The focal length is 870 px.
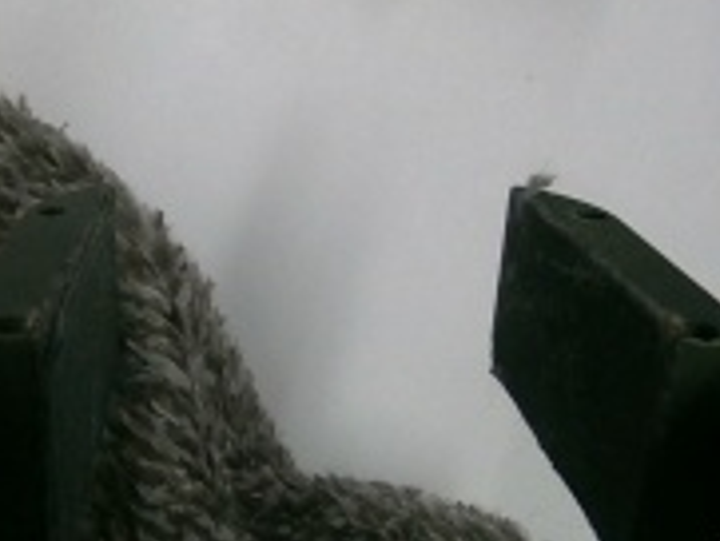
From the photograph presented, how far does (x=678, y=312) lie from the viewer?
78mm

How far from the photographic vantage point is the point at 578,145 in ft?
0.658

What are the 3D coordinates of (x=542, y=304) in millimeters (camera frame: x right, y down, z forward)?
(19, 3, 98)

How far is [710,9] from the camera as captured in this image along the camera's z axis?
0.223 m

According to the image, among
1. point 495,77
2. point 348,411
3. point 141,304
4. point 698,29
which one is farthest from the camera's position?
point 698,29

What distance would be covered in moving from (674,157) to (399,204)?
70mm

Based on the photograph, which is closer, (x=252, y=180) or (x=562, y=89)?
(x=252, y=180)

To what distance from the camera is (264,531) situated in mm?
115

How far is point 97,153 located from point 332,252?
0.051 meters

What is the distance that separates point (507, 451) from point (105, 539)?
3.75 inches

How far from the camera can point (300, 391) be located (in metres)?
0.166

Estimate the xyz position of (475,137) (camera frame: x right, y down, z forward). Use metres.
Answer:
(0.024, -0.029, 0.192)

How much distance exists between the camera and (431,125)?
18.9 centimetres

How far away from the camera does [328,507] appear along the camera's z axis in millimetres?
128

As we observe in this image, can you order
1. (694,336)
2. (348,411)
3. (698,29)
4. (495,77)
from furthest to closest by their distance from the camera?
(698,29) > (495,77) > (348,411) > (694,336)

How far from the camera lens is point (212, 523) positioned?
0.103 m

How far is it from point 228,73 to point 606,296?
11.3 centimetres

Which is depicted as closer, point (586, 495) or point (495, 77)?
point (586, 495)

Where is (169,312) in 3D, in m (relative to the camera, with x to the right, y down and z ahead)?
(-0.025, 0.005, 0.110)

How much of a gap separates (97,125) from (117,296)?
7.1cm

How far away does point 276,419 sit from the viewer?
0.163 metres

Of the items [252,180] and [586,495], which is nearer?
[586,495]

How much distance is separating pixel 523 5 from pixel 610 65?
2.5cm
